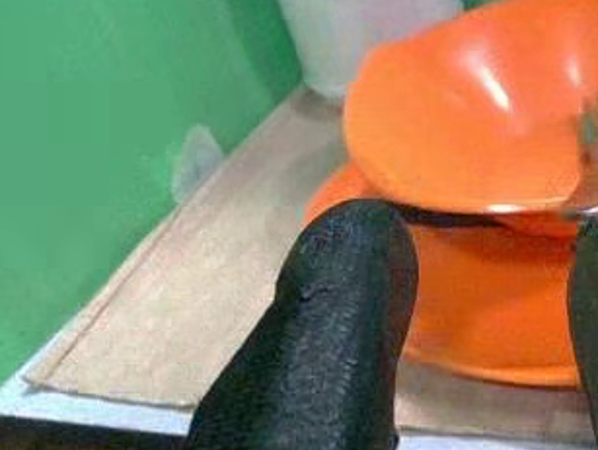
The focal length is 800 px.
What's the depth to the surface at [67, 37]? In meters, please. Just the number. 0.383
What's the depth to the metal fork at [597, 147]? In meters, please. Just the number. 0.316
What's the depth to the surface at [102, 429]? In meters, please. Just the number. 0.328
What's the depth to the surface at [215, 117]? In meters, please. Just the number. 0.451
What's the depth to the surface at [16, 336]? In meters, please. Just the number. 0.376
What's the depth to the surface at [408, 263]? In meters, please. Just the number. 0.088
